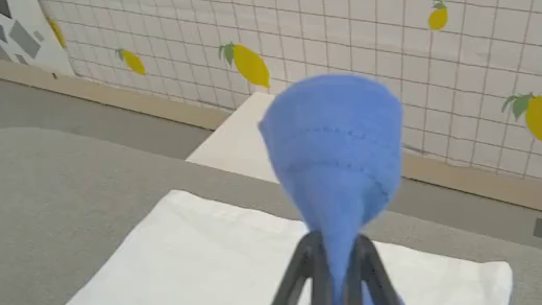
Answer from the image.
Operator: What's the distance to point (57, 93) from the camera position?
Robot: 155.6 centimeters
Operator: Please report the distance between the lens and point (201, 216).
Robot: 51.6 centimeters
Operator: Estimate the distance from the camera to point (256, 183).
Robot: 55.3 centimeters
Operator: How far is point (475, 203) from me, looking through this camera?
Robot: 98.1 centimeters
Operator: Figure out whether point (532, 56) or point (193, 5) is nearer the camera.
Robot: point (532, 56)
Operator: How far away from the viewer does point (77, 154) sit?
Robot: 65.5 centimeters
Operator: How far apart, point to point, are point (256, 183) and point (475, 203)?
Robot: 60.3 centimeters
Operator: Point (77, 154) to point (193, 5), how far?
Robot: 53.4 centimeters
